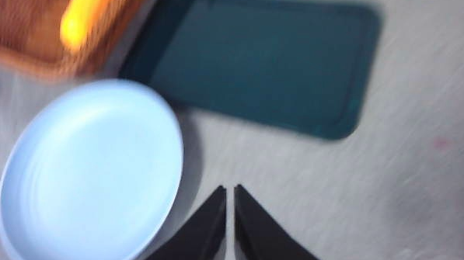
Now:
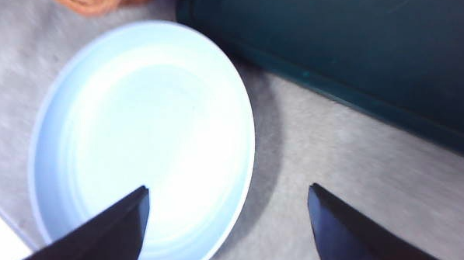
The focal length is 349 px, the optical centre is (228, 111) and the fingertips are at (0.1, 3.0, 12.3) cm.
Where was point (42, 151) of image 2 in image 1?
[8, 194]
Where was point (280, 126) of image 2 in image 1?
[200, 142]
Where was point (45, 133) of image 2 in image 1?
[11, 179]
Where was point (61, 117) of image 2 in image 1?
[26, 162]
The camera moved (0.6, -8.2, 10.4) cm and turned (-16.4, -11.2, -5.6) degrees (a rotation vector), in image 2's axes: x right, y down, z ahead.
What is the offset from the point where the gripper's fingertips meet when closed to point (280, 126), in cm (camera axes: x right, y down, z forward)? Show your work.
In image 1: (200, 142)
Lens distortion: small
Without the rotation = (200, 142) rotated by (16.4, 11.2, 5.6) degrees = (271, 41)
Disparity in y = 41 − 126 = -85 px
Pixels from centre = 41 − 111 = -70 px
Depth = (focal length × move down − pixels from centre × move ahead) / disparity = (349 × (-8.2) − (-70) × 10.4) / (-85) = (-2861.8 − (-728)) / (-85) = -2133.8 / (-85) = 25.1 cm
Right of the camera = (x − centre x) × depth / focal length = (280 − 228) × 25.1 / 349 = 3.7 cm
Down from the camera = (y − centre y) × depth / focal length = (126 − 111) × 25.1 / 349 = 1.1 cm
Offset = (right, down, depth) − fingertips = (3.7, 1.1, 25.1) − (0.1, 3.0, 12.3) = (3.6, -1.9, 12.8) cm
Between the fingers? no
